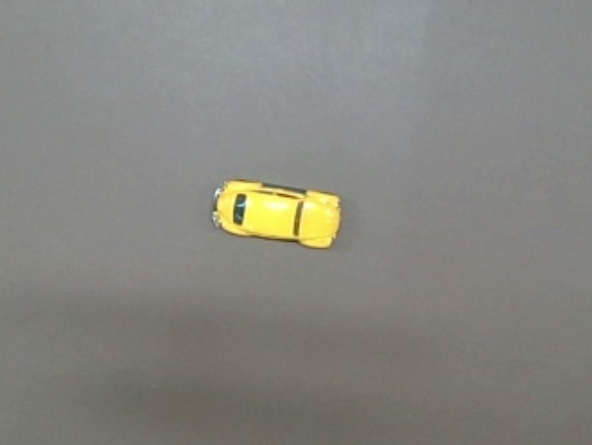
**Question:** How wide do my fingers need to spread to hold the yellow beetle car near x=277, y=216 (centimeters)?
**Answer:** 4.5

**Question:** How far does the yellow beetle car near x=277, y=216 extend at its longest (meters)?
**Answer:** 0.108

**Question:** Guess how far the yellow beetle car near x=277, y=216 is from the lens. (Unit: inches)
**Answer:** 22.9

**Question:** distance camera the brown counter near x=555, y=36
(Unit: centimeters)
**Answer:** 59.6

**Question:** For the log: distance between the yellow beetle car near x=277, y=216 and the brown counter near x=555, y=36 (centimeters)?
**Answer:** 28.6

